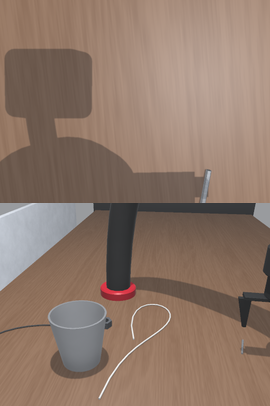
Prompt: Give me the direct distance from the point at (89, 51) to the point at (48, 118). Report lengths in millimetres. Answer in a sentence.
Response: Measured in 3D, the distance from the point at (89, 51) to the point at (48, 118) is 50 millimetres.

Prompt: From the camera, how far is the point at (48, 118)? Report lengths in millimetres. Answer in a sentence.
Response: Along the camera's viewing axis, the point at (48, 118) is 176 millimetres out.

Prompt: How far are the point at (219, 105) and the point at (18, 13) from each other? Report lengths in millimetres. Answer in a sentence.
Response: The estimated distance from the point at (18, 13) to the point at (219, 105) is 138 millimetres.

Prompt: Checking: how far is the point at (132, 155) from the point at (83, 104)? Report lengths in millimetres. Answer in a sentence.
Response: The Euclidean distance from the point at (132, 155) to the point at (83, 104) measures 45 millimetres.

